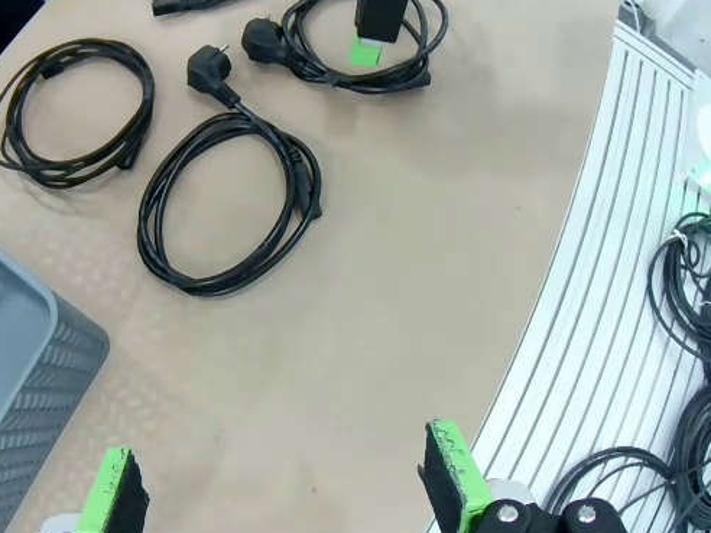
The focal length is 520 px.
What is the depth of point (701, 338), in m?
0.536
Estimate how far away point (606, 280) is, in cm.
56.9
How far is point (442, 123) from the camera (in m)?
0.455
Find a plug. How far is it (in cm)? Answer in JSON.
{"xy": [207, 67], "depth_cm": 43.4}
